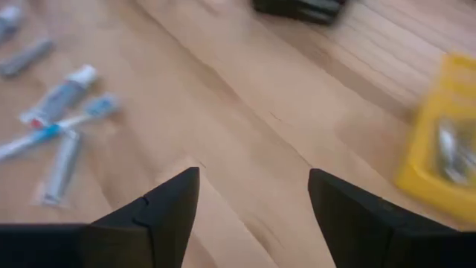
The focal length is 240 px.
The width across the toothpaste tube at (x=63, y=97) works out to 1 in.
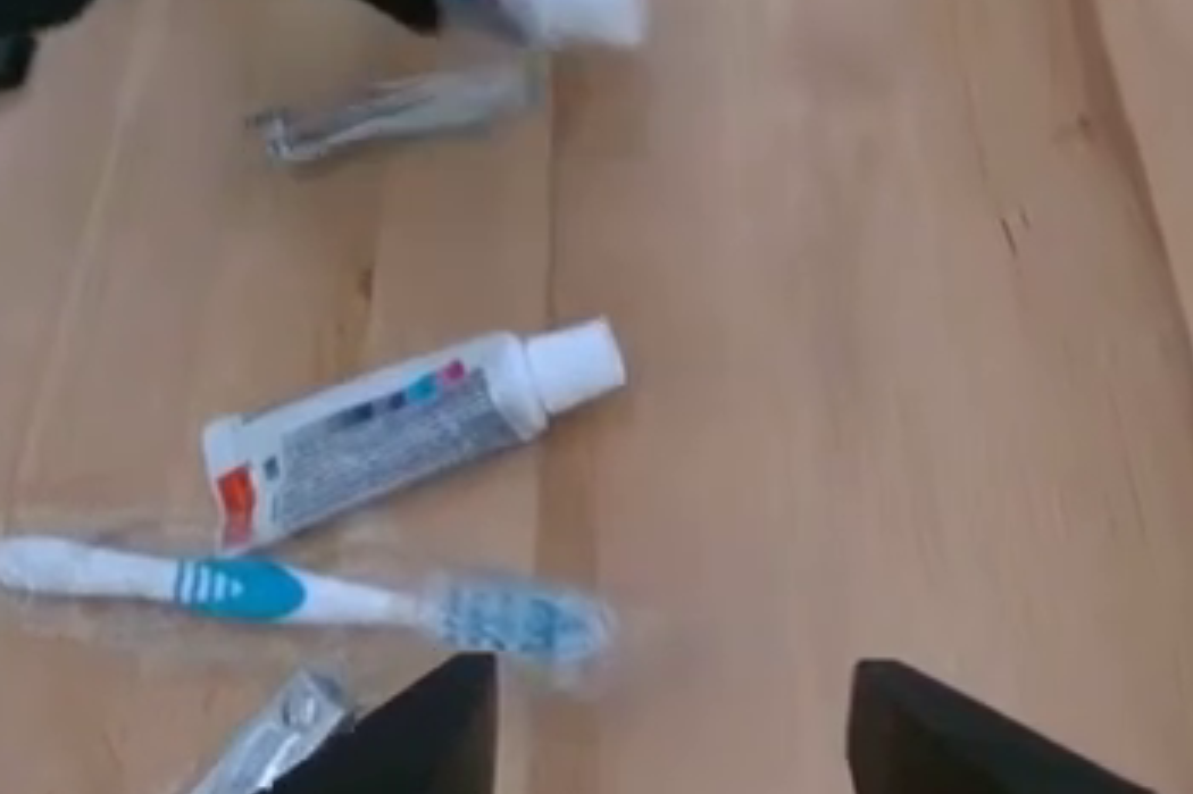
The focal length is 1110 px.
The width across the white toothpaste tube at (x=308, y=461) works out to 1 in.
